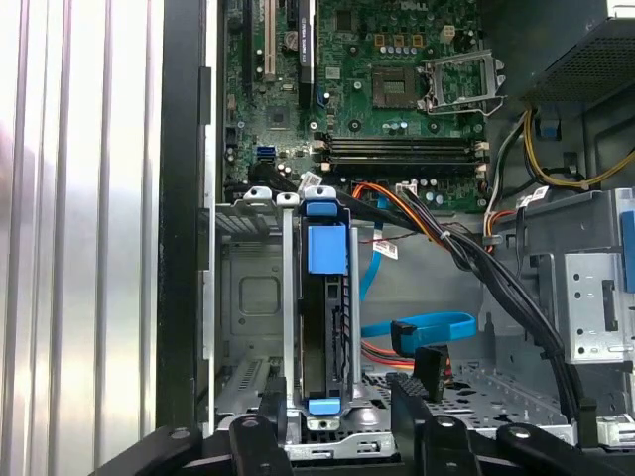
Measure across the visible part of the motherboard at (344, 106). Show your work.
Actual size ≈ 23.0 cm
Opposite edges: (225, 106), (472, 106)
Size in pixels = 472 - 225 = 247 px
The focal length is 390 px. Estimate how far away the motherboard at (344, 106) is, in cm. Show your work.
Distance = focal length · actual size / size in pixels = 390 · 23.0 / 247 = 36.3 cm
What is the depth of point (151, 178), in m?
0.369
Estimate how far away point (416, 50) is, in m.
0.369
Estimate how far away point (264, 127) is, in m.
0.361
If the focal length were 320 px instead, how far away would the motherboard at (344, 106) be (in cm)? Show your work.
Distance = focal length · actual size / size in pixels = 320 · 23.0 / 247 = 29.8 cm
